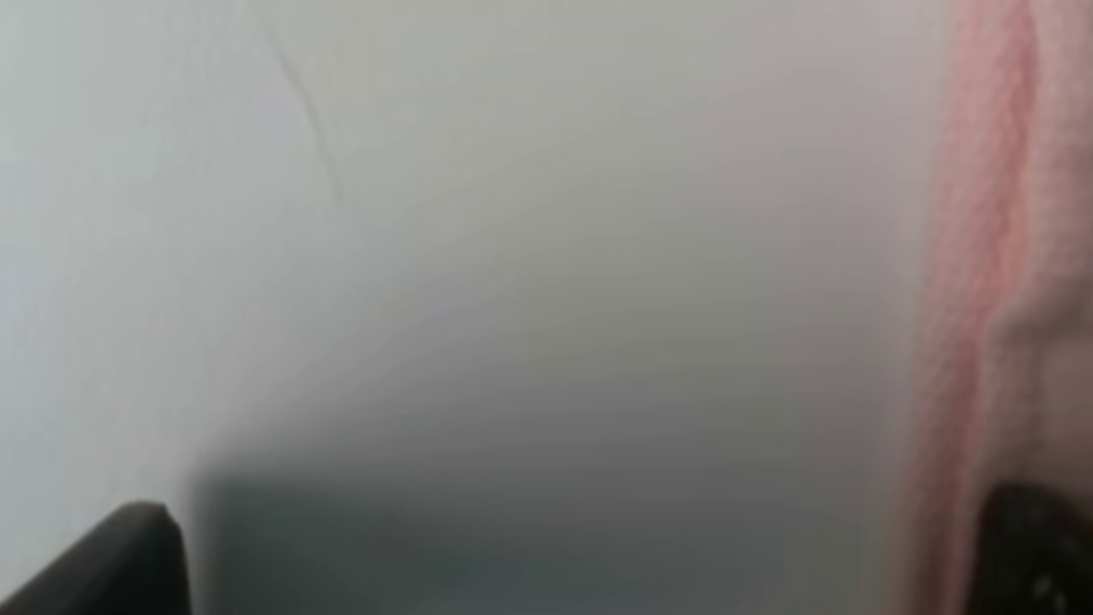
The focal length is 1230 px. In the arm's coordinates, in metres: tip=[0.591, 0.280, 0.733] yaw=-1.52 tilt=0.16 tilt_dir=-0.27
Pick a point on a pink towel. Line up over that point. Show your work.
Pink towel: pixel (1049, 286)
Where the gripper would land: (564, 521)
Gap right in the picture: about 0.044 m
Gap up in the picture: about 0.027 m
Picture right, in the arm's axes = (cos(yaw), sin(yaw)) = (cos(-1.52), sin(-1.52)) = (0.051, -0.999)
Picture up, in the arm's axes = (-sin(yaw), cos(yaw)) = (0.999, 0.051)
Move = gap right * picture right + gap up * picture up = 0.044 * (0.051, -0.999) + 0.027 * (0.999, 0.051) = (0.029, -0.043) m
New position = tip + move = (0.591, 0.280) + (0.029, -0.043) = (0.620, 0.237) m
Length of the move = sqrt(0.029^2 + (-0.043)^2) = 0.052 m
Lined up before the move (within 0.02 m)? 0.052 >= 0.02, so no
